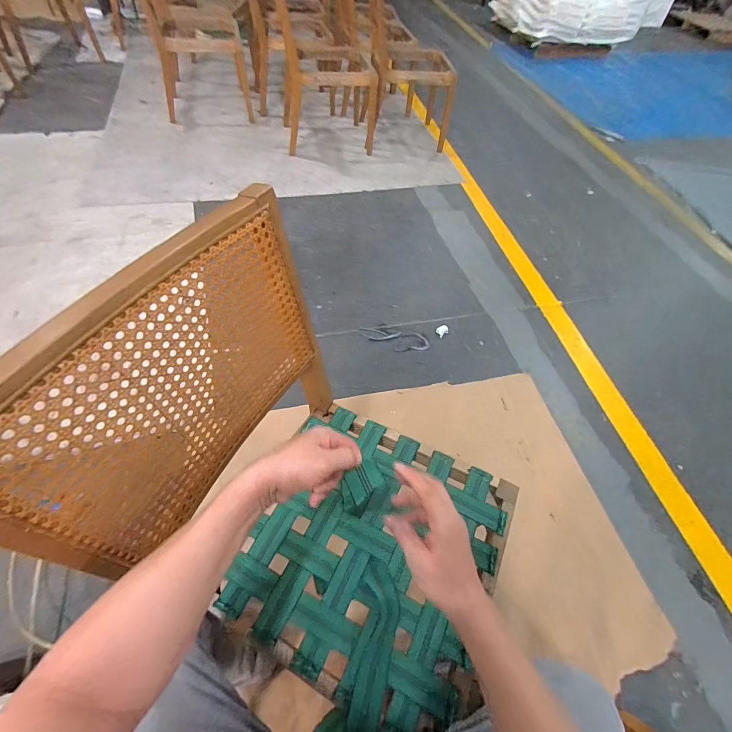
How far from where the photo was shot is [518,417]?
130.4 cm

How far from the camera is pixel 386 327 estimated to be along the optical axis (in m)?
1.511

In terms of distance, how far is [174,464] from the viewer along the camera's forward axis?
445 mm

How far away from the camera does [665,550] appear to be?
3.596 ft

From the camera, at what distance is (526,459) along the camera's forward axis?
1224 millimetres

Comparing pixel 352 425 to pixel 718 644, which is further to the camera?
pixel 718 644

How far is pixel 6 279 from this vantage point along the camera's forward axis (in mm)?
1620

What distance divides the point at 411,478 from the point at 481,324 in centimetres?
127.9

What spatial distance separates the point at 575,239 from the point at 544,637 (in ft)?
6.514

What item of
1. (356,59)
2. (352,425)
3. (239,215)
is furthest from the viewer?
(356,59)

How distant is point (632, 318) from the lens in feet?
5.507

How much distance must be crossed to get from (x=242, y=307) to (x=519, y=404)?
1.159 m

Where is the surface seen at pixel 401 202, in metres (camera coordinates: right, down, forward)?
(0.205, -0.943, 2.068)

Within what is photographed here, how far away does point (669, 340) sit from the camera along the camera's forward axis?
1.568 metres

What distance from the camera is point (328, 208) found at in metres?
1.965

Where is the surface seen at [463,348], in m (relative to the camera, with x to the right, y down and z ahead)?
(0.407, -0.071, 1.493)

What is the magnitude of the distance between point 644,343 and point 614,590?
111.7 centimetres

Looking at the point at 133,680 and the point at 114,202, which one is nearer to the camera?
the point at 133,680

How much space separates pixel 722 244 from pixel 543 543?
2.071 meters

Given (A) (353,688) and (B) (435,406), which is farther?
(B) (435,406)

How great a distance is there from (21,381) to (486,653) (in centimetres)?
48.9

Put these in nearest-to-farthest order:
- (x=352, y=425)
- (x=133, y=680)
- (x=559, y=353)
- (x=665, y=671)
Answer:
1. (x=133, y=680)
2. (x=352, y=425)
3. (x=665, y=671)
4. (x=559, y=353)

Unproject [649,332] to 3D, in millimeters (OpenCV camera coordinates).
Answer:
(1280, -150, 1621)
